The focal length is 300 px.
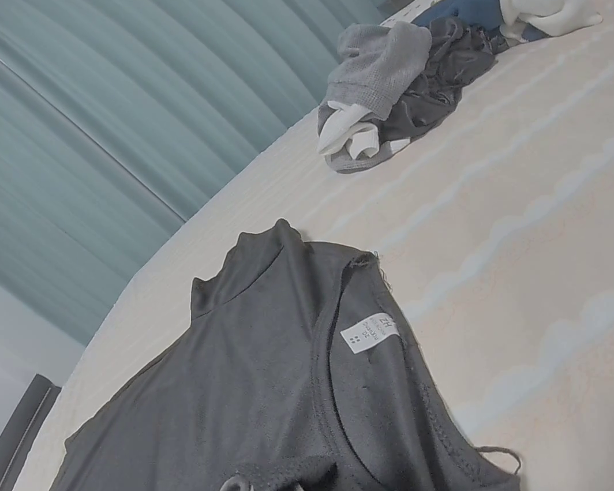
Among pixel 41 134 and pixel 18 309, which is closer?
pixel 41 134

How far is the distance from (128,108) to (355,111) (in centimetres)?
153.5

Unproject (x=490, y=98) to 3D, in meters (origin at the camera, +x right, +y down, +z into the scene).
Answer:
(0.209, -0.172, 0.315)

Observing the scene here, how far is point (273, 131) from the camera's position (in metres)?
1.543

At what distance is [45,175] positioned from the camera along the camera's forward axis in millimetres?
1451

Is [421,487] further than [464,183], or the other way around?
[464,183]

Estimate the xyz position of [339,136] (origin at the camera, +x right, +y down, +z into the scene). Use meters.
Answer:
(0.041, -0.135, 0.377)

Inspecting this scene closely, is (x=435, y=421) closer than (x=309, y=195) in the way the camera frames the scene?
Yes

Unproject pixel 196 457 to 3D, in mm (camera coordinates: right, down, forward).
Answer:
(-80, 157, 177)

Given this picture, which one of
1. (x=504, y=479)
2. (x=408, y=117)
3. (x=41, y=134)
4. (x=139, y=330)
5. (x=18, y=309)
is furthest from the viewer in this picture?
(x=18, y=309)

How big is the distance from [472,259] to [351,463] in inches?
5.32

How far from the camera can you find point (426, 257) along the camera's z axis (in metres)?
0.205

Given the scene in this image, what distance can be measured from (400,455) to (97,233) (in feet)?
6.889

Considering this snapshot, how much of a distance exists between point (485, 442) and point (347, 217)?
24.8cm

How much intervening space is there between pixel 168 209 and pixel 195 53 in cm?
85.7

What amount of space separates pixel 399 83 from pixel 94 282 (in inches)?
88.94

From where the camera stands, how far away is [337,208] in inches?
13.78

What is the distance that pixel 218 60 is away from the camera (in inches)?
53.76

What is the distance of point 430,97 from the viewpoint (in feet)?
1.119

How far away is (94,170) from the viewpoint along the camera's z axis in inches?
59.02

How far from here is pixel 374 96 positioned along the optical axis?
1.079ft

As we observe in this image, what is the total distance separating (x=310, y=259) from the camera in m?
0.278

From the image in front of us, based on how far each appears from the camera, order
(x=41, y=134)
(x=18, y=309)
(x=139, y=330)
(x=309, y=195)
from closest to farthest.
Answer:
(x=309, y=195), (x=139, y=330), (x=41, y=134), (x=18, y=309)
